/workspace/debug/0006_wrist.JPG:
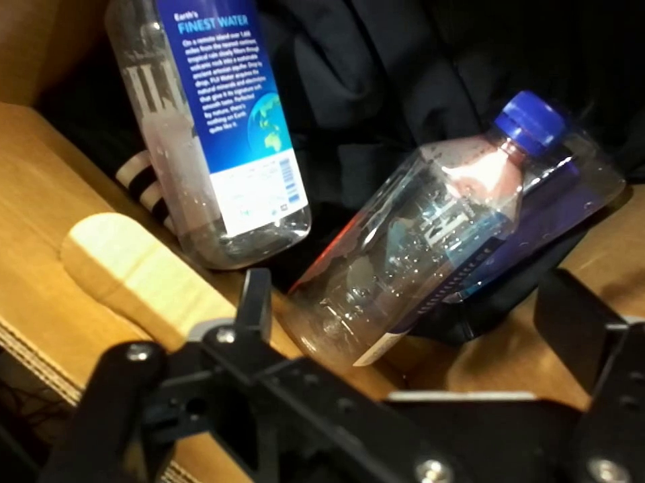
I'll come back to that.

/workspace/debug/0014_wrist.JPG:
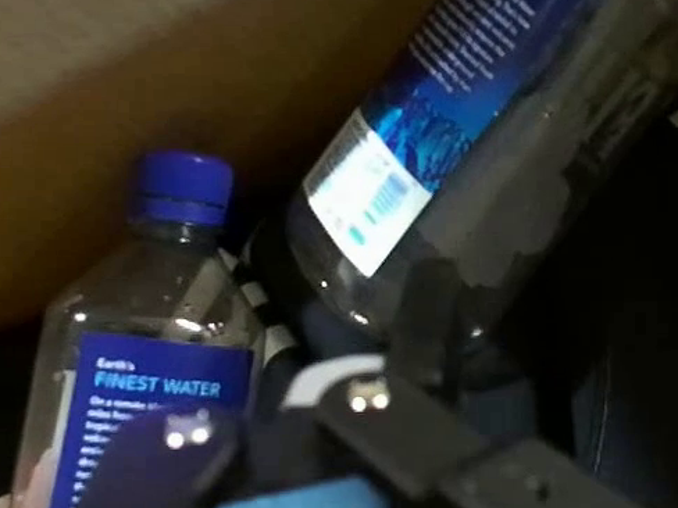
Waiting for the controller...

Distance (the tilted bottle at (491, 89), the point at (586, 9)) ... 3.3 cm
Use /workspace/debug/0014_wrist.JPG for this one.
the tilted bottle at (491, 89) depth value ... 26.8 cm
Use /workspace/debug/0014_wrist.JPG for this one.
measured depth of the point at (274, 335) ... 35.2 cm
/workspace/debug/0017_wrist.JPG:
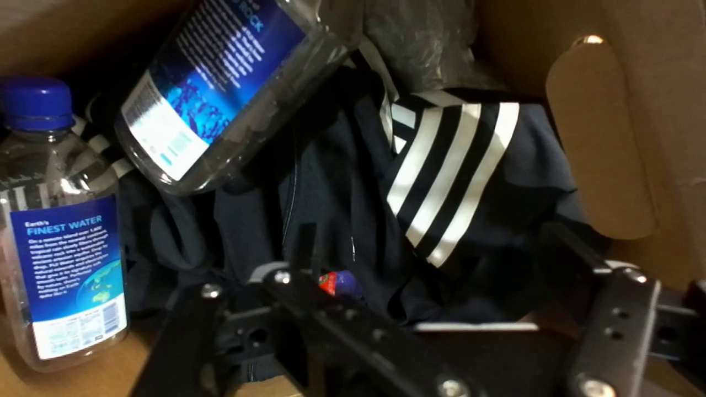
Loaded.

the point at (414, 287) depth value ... 29.3 cm
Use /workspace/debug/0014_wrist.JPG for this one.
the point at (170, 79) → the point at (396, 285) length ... 9.3 cm
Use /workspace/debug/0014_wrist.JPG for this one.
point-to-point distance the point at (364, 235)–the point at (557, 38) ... 7.6 cm
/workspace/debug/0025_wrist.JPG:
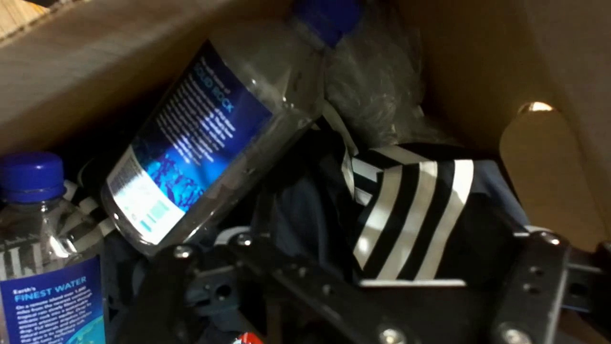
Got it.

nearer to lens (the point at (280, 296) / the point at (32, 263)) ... the point at (280, 296)
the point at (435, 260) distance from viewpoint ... 19.9 cm
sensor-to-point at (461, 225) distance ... 16.6 cm
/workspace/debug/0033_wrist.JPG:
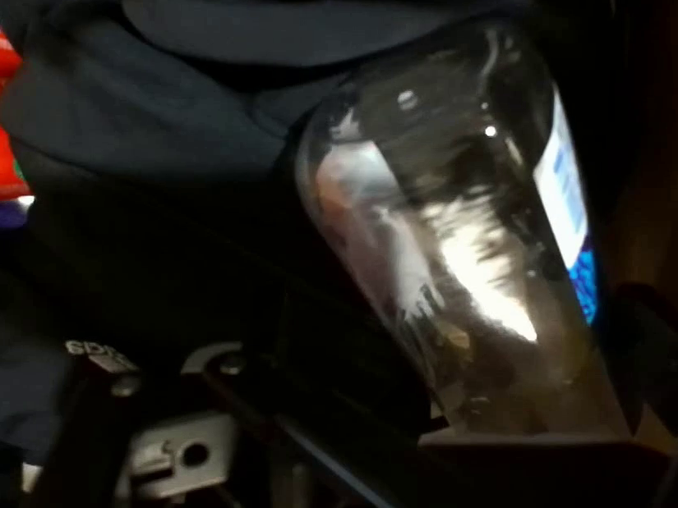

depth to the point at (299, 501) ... 9.9 cm
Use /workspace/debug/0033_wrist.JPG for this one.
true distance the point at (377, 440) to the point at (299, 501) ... 2.1 cm
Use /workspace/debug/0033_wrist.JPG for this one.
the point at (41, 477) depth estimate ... 8.7 cm
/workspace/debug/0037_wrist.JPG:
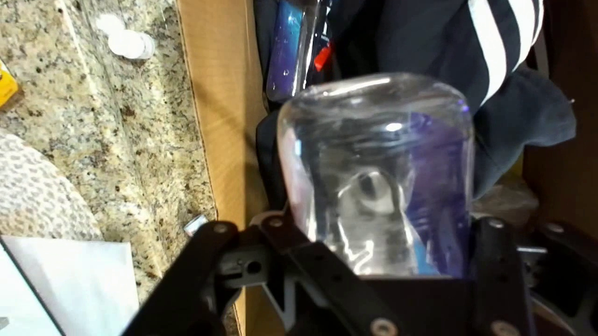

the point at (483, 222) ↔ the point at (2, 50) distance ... 50.0 cm
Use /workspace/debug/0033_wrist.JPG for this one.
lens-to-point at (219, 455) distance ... 11.6 cm
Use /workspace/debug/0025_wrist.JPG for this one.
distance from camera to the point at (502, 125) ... 20.1 cm
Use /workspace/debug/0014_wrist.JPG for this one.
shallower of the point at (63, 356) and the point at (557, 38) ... the point at (557, 38)
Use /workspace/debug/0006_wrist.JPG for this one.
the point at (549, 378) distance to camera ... 25.3 cm
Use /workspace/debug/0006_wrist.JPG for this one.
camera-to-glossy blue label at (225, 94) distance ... 23.8 cm
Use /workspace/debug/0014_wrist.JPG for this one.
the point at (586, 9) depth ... 25.7 cm
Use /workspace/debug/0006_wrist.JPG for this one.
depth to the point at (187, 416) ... 11.3 cm
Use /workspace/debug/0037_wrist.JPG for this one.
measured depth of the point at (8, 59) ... 38.5 cm
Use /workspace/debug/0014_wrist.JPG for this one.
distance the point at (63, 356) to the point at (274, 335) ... 6.8 cm
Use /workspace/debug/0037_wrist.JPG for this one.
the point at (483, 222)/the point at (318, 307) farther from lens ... the point at (483, 222)
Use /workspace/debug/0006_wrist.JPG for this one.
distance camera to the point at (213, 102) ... 23.6 cm
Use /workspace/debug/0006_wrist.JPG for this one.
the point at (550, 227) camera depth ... 30.7 cm
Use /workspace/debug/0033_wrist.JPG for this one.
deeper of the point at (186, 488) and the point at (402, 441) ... the point at (186, 488)
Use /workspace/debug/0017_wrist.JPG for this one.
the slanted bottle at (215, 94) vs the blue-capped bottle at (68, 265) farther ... the blue-capped bottle
